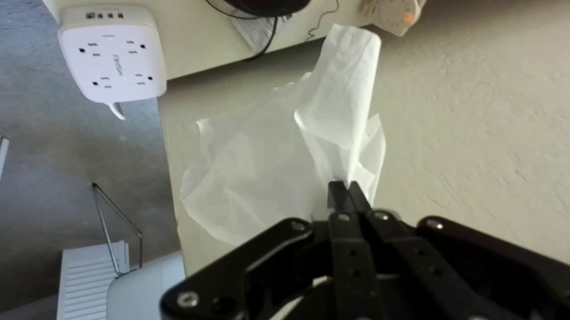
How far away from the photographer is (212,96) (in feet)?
1.549

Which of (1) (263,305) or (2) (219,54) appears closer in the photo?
(1) (263,305)

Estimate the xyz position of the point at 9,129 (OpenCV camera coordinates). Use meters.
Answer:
(-0.991, -0.120, 1.166)

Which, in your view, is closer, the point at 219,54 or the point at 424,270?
the point at 424,270

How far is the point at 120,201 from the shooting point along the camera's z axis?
1633 millimetres

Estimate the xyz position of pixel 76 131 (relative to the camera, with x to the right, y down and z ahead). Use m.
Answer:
(-0.812, -0.121, 1.259)

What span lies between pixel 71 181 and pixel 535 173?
1625mm

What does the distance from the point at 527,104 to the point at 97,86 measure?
21.35 inches

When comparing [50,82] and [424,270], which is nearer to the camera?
[424,270]

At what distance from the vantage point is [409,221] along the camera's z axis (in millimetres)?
354

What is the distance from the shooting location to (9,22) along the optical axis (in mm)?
931

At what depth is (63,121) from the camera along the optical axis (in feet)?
3.968

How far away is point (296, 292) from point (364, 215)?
39 mm

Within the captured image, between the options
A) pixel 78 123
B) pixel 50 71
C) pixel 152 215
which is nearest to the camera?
pixel 50 71

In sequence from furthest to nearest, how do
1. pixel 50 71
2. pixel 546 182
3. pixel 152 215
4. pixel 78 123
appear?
1. pixel 152 215
2. pixel 78 123
3. pixel 50 71
4. pixel 546 182

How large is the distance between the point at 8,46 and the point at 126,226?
1079 mm

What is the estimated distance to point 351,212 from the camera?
131 mm

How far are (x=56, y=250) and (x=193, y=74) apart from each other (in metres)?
1.755

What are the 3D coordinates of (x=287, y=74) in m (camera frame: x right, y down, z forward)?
(0.000, -0.130, 0.481)

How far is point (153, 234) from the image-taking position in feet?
6.366

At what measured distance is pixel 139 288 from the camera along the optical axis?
128.4 centimetres

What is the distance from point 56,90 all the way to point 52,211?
0.694m

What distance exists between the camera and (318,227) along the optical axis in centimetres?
12.9
